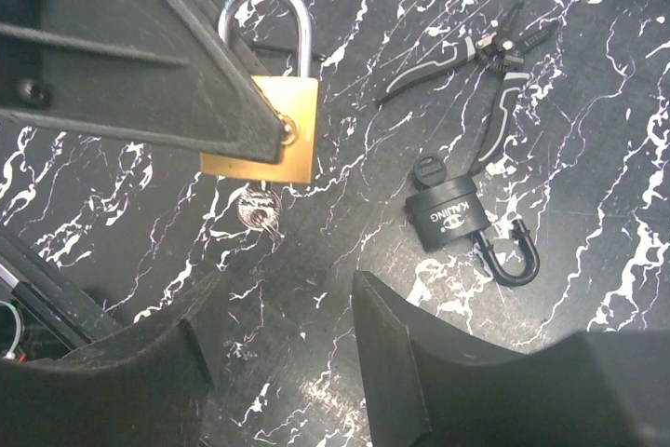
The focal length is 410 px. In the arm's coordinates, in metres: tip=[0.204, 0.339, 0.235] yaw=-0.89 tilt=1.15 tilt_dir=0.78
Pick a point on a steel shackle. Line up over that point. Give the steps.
Steel shackle: at (304, 65)
Where the gripper would land: (347, 312)
Offset right in the picture ≈ 0.015 m (measured in the arm's xy plane; from this camera angle, the point appears left of the landing spot)
Offset up in the picture ≈ 0.056 m
Picture right, in the arm's axes = (cos(yaw), sin(yaw)) = (cos(-0.89), sin(-0.89)) = (0.629, -0.777)
Picture up, in the arm's axes = (-sin(yaw), cos(yaw)) = (0.777, 0.629)
Move = offset right × picture right + offset up × picture up = 0.015 × (0.629, -0.777) + 0.056 × (0.777, 0.629) = (0.053, 0.024) m
New position = tip + move = (0.204, 0.339) + (0.053, 0.024) = (0.257, 0.363) m
Distance to move = √(0.053² + 0.024²) = 0.058 m
Lined up already (within 0.02 m)? 0.058 ≥ 0.02, so no
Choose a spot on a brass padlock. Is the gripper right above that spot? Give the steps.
Brass padlock: at (290, 92)
Where the gripper would land: (347, 312)
Offset right in the picture ≈ 0.011 m (measured in the arm's xy plane; from this camera angle, the point appears left of the landing spot)
Offset up in the picture ≈ 0.048 m
Picture right, in the arm's axes = (cos(yaw), sin(yaw)) = (cos(-0.89), sin(-0.89)) = (0.629, -0.777)
Picture up, in the arm's axes = (-sin(yaw), cos(yaw)) = (0.777, 0.629)
Move = offset right × picture right + offset up × picture up = 0.011 × (0.629, -0.777) + 0.048 × (0.777, 0.629) = (0.044, 0.022) m
New position = tip + move = (0.204, 0.339) + (0.044, 0.022) = (0.248, 0.361) m
Distance to move = √(0.044² + 0.022²) = 0.049 m
Lined up (within 0.02 m)? 0.049 ≥ 0.02, so no
